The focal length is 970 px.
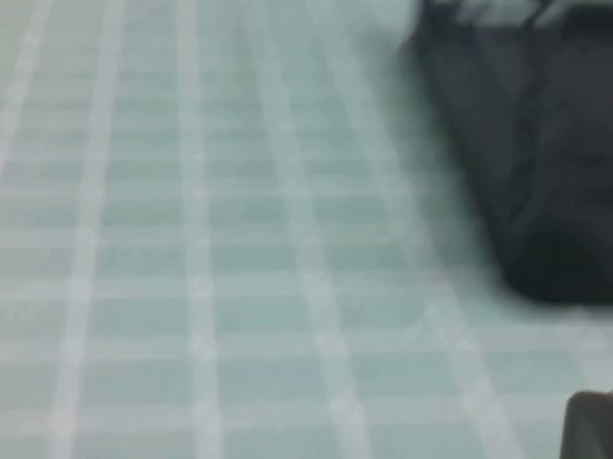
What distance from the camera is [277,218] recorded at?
0.46 meters

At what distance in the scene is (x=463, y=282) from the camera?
1.347 ft

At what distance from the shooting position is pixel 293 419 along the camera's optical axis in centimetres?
34.2

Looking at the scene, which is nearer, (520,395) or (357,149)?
(520,395)

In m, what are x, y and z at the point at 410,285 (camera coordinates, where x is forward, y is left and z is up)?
(0.410, -0.044, -0.024)

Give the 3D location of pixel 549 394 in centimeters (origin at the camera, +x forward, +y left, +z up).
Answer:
(34.9, -8.7, -5.9)

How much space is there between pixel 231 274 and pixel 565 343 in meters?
0.14

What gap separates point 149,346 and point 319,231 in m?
0.11

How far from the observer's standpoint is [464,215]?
0.46 m

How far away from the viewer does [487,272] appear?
41.5 centimetres

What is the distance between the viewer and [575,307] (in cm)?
39.2

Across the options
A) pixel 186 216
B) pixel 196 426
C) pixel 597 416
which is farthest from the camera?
pixel 186 216

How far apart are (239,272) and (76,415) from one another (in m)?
0.10

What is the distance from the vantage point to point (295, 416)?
1.127ft

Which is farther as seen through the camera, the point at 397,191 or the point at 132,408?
the point at 397,191

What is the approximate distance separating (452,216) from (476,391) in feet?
0.40

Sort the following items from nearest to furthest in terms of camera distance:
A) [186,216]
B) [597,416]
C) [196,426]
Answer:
1. [597,416]
2. [196,426]
3. [186,216]

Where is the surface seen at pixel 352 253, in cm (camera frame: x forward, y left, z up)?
(43.3, -2.1, -1.1)

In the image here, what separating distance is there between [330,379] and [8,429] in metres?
0.12

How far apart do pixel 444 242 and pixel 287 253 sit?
0.07 metres

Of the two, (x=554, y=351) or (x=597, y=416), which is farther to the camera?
(x=554, y=351)

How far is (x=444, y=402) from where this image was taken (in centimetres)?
34.8

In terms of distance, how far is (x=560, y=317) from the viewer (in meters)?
0.39
